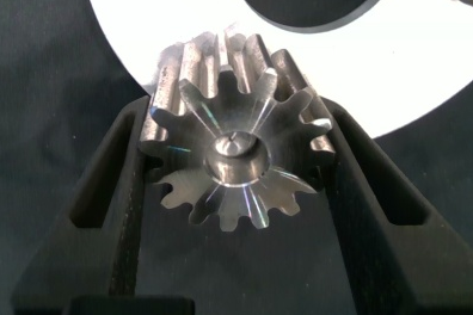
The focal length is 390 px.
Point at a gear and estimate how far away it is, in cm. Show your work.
Position in the image: (238, 124)
Endpoints: (150, 109), (333, 157)
Size in the image = √((333 − 150)² + (157 − 109)²) = 189 px
True size ≈ 4.7 cm
Distance = focal length × true size ÷ size in the image = 390 × 4.7 ÷ 189 = 9.7 cm
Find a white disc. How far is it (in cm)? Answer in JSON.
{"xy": [388, 65], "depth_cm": 12.5}
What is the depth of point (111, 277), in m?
0.068
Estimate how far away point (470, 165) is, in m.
0.150
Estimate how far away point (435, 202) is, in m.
0.159
